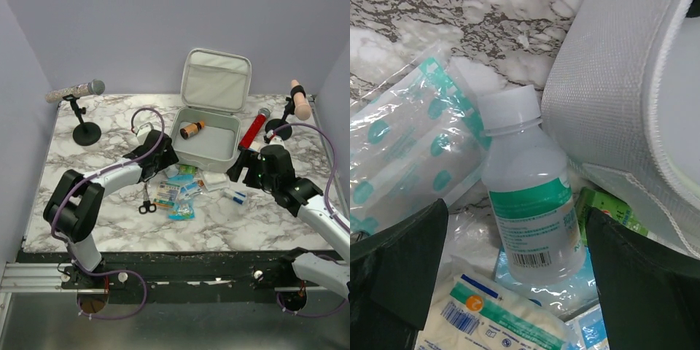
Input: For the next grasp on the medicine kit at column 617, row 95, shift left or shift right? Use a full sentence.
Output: To grasp the medicine kit at column 617, row 95, the jaws have to slide right.
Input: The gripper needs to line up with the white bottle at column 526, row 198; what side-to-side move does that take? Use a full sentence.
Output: Lining my fingers up with the white bottle at column 526, row 198 takes a sideways move of 0.007 m right.
